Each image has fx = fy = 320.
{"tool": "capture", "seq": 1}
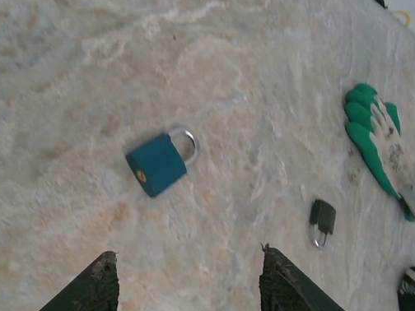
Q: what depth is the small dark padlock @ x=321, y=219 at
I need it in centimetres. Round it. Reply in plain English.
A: In camera coordinates, the small dark padlock @ x=321, y=219 has a depth of 35 centimetres.
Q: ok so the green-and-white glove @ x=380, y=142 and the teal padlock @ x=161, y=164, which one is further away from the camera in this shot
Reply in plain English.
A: Depth comparison of the green-and-white glove @ x=380, y=142 and the teal padlock @ x=161, y=164: the farther is the green-and-white glove.
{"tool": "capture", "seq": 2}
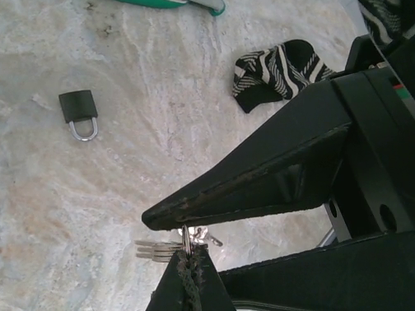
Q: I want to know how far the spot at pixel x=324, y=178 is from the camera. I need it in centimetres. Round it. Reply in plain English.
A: The range from the camera to the spot at pixel x=324, y=178 is 12 centimetres.
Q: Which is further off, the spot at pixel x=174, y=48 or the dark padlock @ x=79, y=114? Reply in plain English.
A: Out of the spot at pixel x=174, y=48 and the dark padlock @ x=79, y=114, the one further from the camera is the spot at pixel x=174, y=48.
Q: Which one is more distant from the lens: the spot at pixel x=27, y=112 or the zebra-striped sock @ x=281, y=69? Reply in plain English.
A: Between the spot at pixel x=27, y=112 and the zebra-striped sock @ x=281, y=69, the one lying at greater depth is the zebra-striped sock @ x=281, y=69.
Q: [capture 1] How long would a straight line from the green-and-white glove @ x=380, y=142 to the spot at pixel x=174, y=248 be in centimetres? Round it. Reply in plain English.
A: Taking depth into account, the green-and-white glove @ x=380, y=142 and the spot at pixel x=174, y=248 are 34 centimetres apart.
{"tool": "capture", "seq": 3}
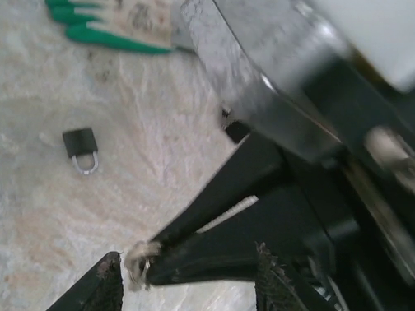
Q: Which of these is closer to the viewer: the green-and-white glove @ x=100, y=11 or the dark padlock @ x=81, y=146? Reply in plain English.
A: The green-and-white glove @ x=100, y=11 and the dark padlock @ x=81, y=146 differ in depth, and the closer of them is the dark padlock.
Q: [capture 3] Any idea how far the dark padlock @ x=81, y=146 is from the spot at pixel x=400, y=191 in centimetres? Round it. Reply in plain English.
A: Taking depth into account, the dark padlock @ x=81, y=146 and the spot at pixel x=400, y=191 are 31 centimetres apart.
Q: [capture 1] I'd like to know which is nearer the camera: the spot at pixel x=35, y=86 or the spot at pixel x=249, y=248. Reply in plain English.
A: Checking the spot at pixel x=35, y=86 against the spot at pixel x=249, y=248, the one with less depth is the spot at pixel x=35, y=86.
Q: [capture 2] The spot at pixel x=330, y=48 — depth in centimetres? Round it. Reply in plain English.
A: The camera sees the spot at pixel x=330, y=48 at a depth of 51 centimetres.
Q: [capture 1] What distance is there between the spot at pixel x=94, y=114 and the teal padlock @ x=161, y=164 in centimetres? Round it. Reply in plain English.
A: The distance separating the spot at pixel x=94, y=114 and the teal padlock @ x=161, y=164 is roughly 6 centimetres.
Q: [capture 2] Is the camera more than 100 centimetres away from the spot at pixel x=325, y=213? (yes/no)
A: no
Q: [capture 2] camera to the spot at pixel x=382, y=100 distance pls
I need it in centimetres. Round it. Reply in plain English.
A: The z-distance from the camera to the spot at pixel x=382, y=100 is 9 centimetres.
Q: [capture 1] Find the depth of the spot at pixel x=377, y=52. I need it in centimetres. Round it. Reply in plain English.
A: The spot at pixel x=377, y=52 appears at a camera distance of 56 centimetres.
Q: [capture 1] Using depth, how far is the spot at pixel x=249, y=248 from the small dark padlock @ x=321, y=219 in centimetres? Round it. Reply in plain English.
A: The actual distance between the spot at pixel x=249, y=248 and the small dark padlock @ x=321, y=219 is close to 10 centimetres.
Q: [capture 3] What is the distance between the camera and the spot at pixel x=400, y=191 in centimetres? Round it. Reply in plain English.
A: The distance from the camera to the spot at pixel x=400, y=191 is 10 centimetres.
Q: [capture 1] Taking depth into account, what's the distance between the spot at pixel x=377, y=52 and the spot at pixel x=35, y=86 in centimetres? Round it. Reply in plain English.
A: The estimated distance from the spot at pixel x=35, y=86 to the spot at pixel x=377, y=52 is 55 centimetres.
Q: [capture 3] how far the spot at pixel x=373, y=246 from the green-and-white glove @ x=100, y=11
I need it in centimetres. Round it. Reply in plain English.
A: distance from the spot at pixel x=373, y=246 to the green-and-white glove @ x=100, y=11 is roughly 40 centimetres
